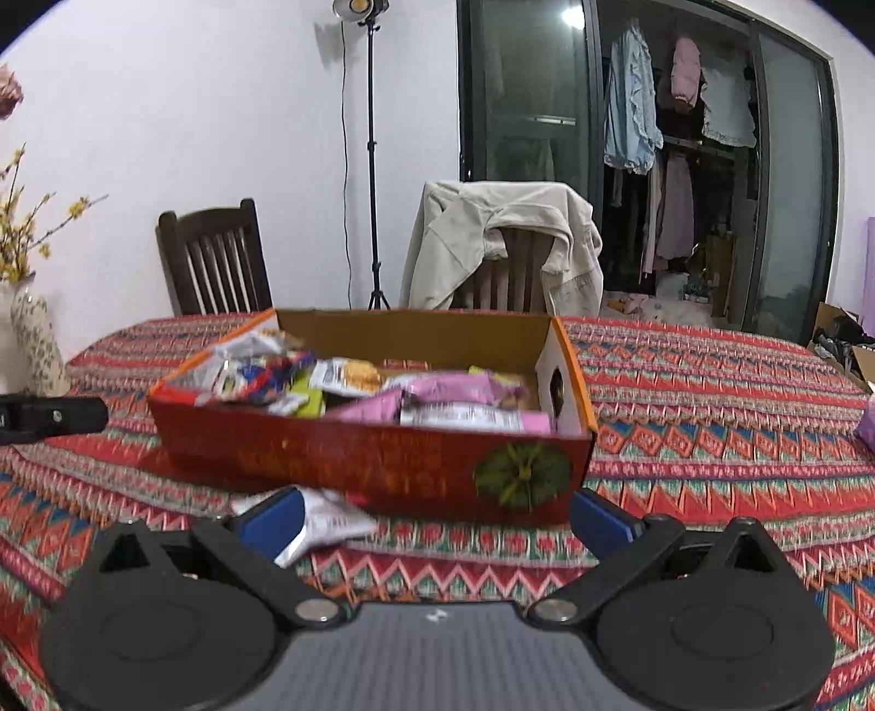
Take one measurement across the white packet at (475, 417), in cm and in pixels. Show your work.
Actual span ≈ 8.4 cm
Opposite edges: (400, 412), (521, 420)
Span in pixels = √((521 − 400)² + (420 − 412)²) = 121 px
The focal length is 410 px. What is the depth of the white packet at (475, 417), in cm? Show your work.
Depth = focal length × actual span / span in pixels = 410 × 8.4 / 121 = 28.5 cm
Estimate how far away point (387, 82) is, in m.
1.40
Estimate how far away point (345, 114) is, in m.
1.43
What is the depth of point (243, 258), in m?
1.05
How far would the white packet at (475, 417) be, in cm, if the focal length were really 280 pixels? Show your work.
Depth = focal length × actual span / span in pixels = 280 × 8.4 / 121 = 19.4 cm
